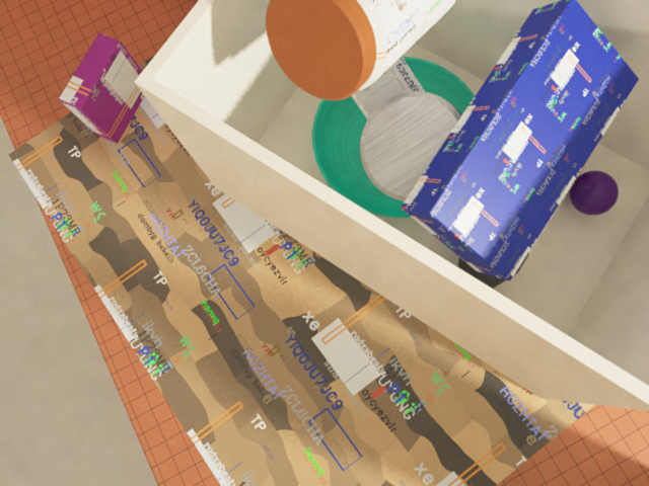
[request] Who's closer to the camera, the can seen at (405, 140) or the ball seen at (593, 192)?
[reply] The can.
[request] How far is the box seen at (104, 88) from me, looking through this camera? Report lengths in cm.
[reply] Around 55.5 centimeters.
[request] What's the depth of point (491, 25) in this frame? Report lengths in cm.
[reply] Around 51.9 centimeters.
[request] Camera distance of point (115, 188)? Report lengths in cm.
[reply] Around 60.4 centimeters.
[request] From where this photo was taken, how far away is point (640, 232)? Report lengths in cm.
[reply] Around 51.5 centimeters.
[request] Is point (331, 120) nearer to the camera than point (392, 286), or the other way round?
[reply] Point (392, 286).
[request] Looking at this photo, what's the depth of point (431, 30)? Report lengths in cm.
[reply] Around 58.0 centimeters.
